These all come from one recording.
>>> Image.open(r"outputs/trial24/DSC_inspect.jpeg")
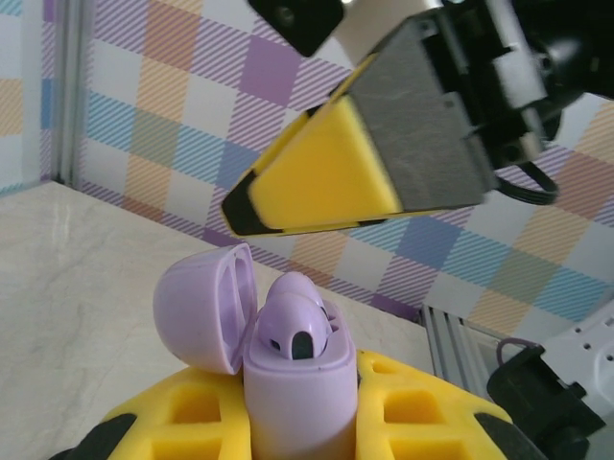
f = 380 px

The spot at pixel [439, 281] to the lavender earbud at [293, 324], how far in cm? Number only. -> 67.8
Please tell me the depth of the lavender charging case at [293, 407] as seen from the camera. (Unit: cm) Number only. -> 5.8
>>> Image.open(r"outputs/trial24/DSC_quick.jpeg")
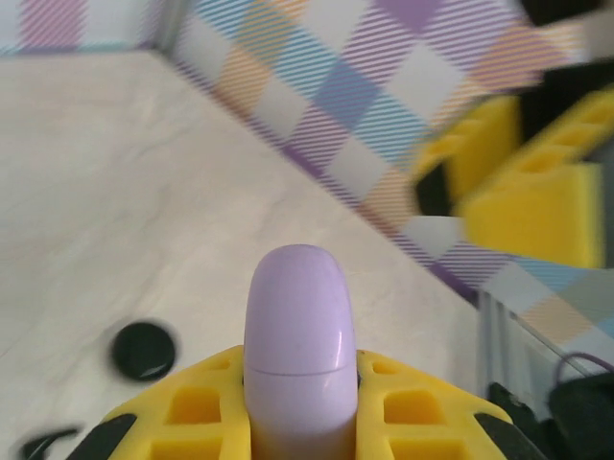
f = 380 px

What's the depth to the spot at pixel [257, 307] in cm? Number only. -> 6.6
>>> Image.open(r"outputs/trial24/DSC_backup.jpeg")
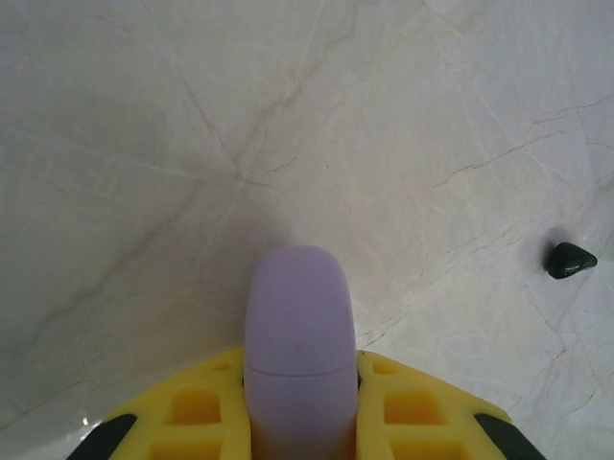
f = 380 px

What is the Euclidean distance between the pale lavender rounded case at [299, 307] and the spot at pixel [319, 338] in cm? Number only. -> 0.6
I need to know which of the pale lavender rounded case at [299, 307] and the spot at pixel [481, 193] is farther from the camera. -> spot at pixel [481, 193]
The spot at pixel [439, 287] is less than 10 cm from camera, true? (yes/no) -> no
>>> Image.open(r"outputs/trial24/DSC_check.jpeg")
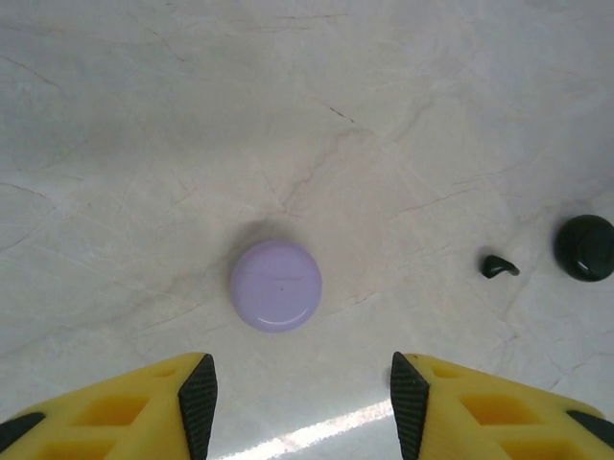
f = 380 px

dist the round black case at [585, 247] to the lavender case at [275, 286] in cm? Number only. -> 22.6
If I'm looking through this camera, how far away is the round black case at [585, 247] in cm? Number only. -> 26.4
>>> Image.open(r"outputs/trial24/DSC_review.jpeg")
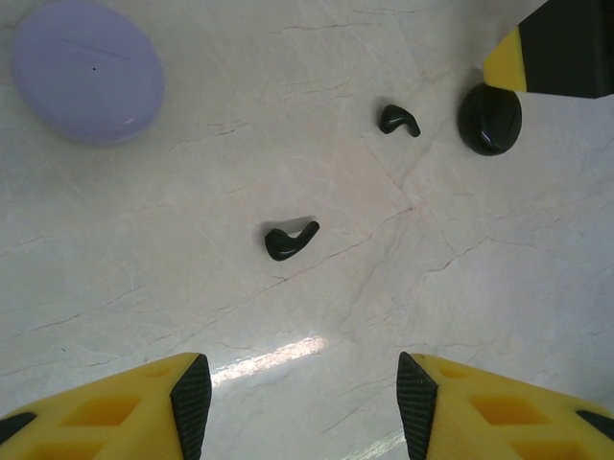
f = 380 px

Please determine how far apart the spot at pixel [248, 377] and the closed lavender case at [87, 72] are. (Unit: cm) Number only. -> 15.4
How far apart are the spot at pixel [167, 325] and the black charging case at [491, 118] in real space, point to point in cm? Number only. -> 22.8
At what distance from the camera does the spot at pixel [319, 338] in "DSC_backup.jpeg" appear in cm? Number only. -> 6.0
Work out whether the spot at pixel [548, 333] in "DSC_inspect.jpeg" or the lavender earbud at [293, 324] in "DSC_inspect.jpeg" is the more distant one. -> spot at pixel [548, 333] in "DSC_inspect.jpeg"
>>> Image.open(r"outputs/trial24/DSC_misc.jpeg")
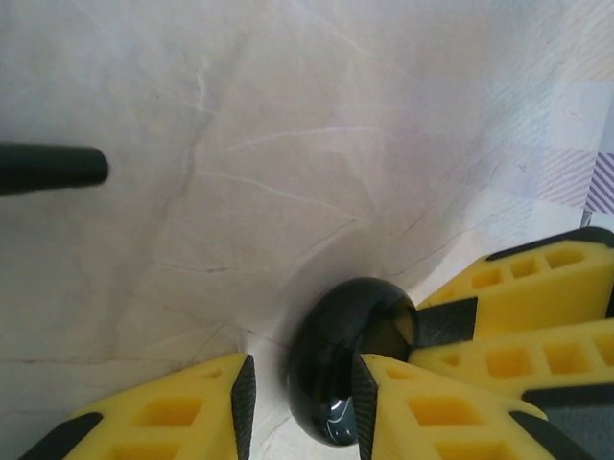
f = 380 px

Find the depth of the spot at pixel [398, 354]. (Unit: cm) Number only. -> 11.3
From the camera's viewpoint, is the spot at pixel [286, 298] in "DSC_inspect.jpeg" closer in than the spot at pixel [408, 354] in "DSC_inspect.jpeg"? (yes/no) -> yes
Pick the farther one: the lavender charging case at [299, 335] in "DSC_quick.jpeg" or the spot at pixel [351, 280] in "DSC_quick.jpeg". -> spot at pixel [351, 280] in "DSC_quick.jpeg"
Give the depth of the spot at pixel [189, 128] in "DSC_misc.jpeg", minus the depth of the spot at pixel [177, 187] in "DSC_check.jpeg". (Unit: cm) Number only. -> -13.2
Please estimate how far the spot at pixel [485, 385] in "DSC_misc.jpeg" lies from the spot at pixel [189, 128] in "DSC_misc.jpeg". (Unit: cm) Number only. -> 8.8
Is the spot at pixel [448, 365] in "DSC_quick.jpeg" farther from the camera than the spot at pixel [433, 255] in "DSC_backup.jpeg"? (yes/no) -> yes
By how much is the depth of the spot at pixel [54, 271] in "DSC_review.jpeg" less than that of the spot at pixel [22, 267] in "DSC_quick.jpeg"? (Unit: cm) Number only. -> 14.3
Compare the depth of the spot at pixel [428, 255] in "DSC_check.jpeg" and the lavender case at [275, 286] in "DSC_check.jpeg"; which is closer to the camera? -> lavender case at [275, 286] in "DSC_check.jpeg"
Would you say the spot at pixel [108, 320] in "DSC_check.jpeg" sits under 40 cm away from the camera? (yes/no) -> yes
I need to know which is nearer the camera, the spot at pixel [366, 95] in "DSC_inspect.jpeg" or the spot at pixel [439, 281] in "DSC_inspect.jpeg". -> spot at pixel [366, 95] in "DSC_inspect.jpeg"
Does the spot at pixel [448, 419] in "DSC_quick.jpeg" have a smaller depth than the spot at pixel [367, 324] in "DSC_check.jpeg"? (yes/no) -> yes
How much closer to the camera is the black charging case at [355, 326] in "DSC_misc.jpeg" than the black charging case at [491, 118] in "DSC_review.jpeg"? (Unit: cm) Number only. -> 14.2
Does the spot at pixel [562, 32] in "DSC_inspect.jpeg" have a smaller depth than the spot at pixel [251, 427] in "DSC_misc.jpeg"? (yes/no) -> no
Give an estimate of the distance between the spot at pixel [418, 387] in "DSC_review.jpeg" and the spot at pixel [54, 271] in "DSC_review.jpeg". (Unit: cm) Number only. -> 14.3
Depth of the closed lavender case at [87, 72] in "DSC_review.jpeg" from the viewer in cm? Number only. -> 13.1
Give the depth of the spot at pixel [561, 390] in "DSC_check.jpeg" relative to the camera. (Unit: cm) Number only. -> 27.9
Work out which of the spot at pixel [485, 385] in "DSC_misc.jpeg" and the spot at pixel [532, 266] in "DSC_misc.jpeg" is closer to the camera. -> spot at pixel [485, 385] in "DSC_misc.jpeg"
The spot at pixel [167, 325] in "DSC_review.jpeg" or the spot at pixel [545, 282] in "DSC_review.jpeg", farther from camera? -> spot at pixel [545, 282] in "DSC_review.jpeg"
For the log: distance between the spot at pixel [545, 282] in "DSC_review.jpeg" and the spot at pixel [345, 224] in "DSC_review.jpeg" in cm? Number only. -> 22.5
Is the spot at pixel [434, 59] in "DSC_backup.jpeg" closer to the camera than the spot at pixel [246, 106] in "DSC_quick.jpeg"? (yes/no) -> yes
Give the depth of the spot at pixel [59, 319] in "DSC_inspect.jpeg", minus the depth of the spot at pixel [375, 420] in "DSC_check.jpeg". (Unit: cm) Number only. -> 18.1
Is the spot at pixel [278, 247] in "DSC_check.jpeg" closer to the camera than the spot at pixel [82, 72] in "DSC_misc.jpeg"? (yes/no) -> no
